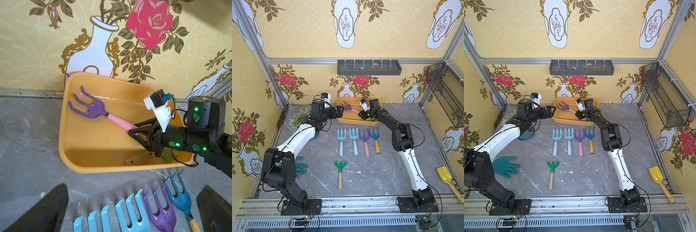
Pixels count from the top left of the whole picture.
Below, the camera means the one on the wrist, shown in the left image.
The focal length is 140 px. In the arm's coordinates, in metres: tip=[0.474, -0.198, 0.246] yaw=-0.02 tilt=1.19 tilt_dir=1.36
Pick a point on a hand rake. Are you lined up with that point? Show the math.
Hand rake: at (94, 109)
Spot straight below the gripper: (78, 217)
Error right in the image ≈ -0.010 m (measured in the arm's xy plane; from this camera angle, the point appears right of the landing spot)
Error up in the image ≈ 0.233 m
Image right, in the arm's axes = (cos(yaw), sin(yaw)) = (cos(-0.02), sin(-0.02)) = (1.000, -0.020)
Image up, in the arm's axes = (-sin(yaw), cos(yaw)) = (0.020, 1.000)
Move = error right × image right + error up × image up = -0.010 × (1.000, -0.020) + 0.233 × (0.020, 1.000) = (-0.005, 0.233) m
Goal = tip + move = (0.474, -0.198) + (-0.005, 0.233) = (0.469, 0.035) m
Distance to move = √((-0.005)² + 0.233²) = 0.233 m
Lined up (within 0.02 m)? 0.233 ≥ 0.02, so no
